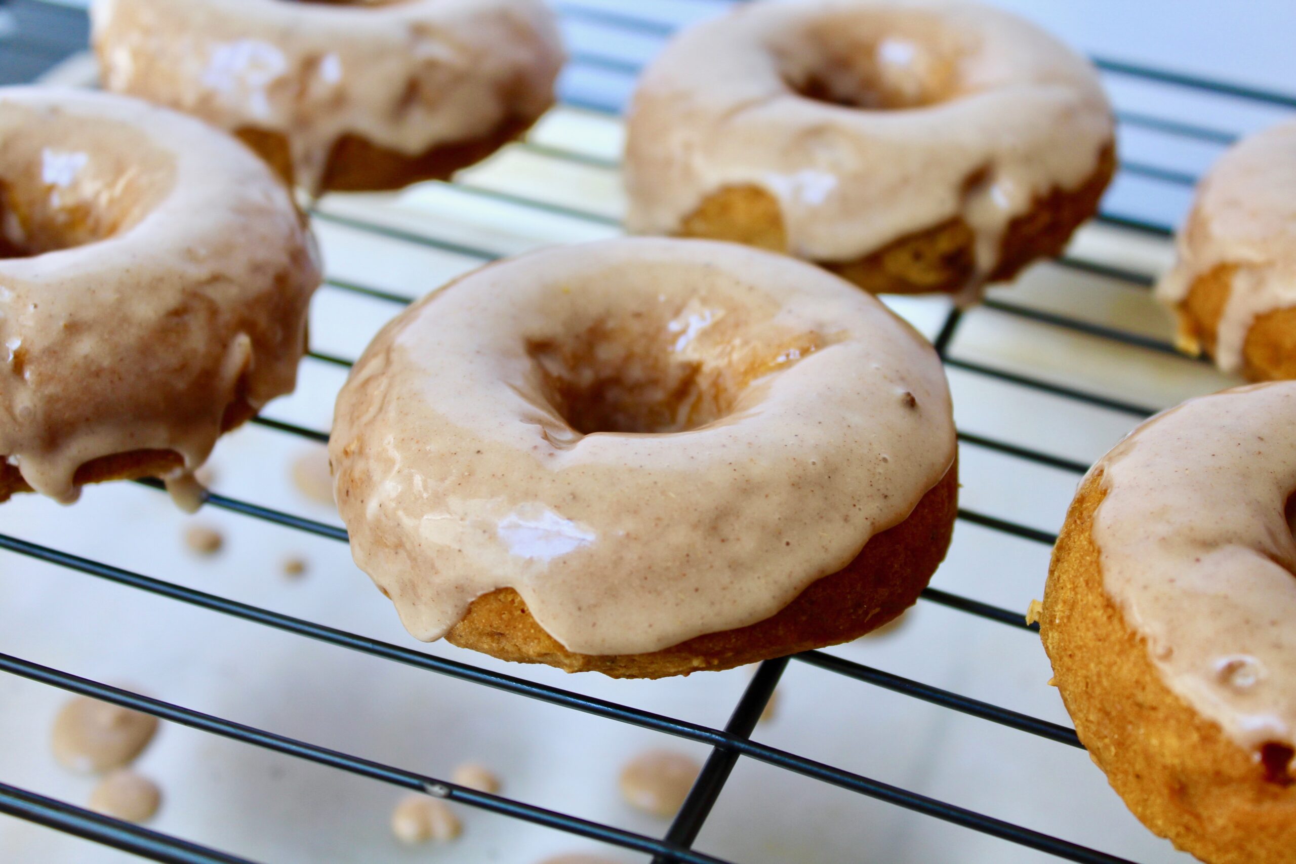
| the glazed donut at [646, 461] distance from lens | 10in |
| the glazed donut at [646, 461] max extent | 3in |
